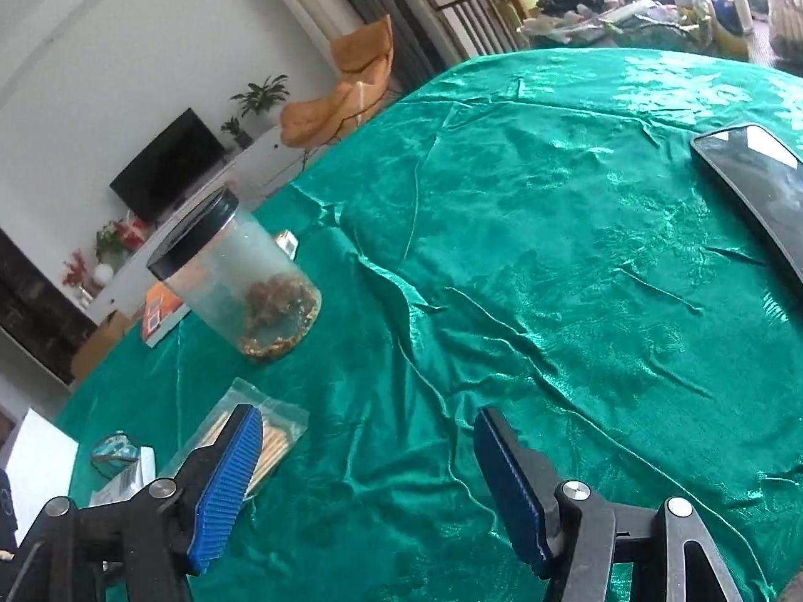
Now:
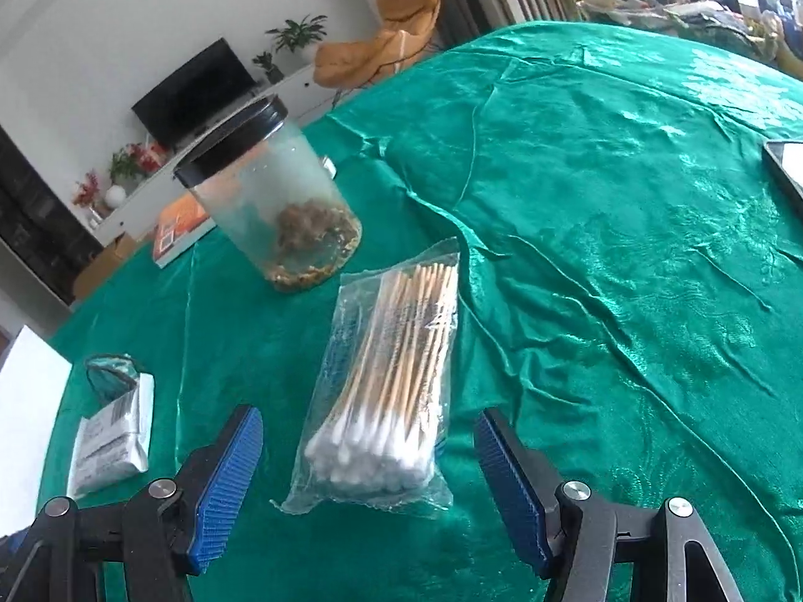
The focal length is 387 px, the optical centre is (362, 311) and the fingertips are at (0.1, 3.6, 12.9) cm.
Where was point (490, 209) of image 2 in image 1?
[430, 264]
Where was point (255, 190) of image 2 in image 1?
[223, 274]
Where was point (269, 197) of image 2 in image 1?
[236, 278]
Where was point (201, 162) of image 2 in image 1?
[169, 256]
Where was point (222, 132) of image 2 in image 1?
[184, 227]
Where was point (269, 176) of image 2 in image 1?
[233, 260]
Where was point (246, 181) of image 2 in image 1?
[213, 267]
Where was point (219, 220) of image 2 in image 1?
[192, 305]
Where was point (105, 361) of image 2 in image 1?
[107, 438]
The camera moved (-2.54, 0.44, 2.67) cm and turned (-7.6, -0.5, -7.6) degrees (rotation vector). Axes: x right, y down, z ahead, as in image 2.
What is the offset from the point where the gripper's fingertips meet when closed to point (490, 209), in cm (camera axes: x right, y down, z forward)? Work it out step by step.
Match in image 1: (430, 264)
Lens distortion: too large to triangulate
Depth by eye ≈ 22.7 cm
Right of the camera ≈ 8.0 cm
Down from the camera ≈ -6.4 cm
From the fingertips = (right, down, depth) - fingertips = (8.0, -6.4, 22.7) - (0.1, 3.6, 12.9) = (7.9, -10.0, 9.8) cm
Between the fingers? no
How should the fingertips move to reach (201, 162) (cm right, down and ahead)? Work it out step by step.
Match in image 1: (169, 256)
Lens distortion: too large to triangulate
Depth by eye ≈ 19.6 cm
Right of the camera ≈ -9.2 cm
Down from the camera ≈ -8.6 cm
From the fingertips = (right, down, depth) - fingertips = (-9.2, -8.6, 19.6) - (0.1, 3.6, 12.9) = (-9.3, -12.2, 6.7) cm
Between the fingers? no
